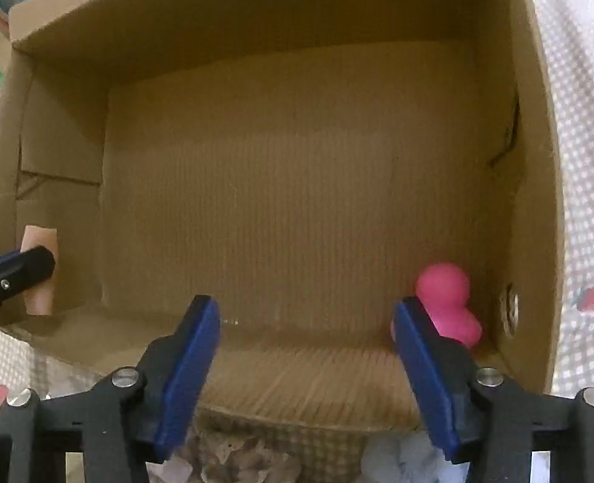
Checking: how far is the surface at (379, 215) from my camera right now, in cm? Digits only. 20.6
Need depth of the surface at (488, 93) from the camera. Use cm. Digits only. 16.8
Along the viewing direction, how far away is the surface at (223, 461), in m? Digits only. 0.167
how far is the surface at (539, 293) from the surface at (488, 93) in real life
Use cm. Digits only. 11.2
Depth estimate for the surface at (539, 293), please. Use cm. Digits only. 11.0
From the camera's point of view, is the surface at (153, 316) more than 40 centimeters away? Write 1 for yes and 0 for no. 0
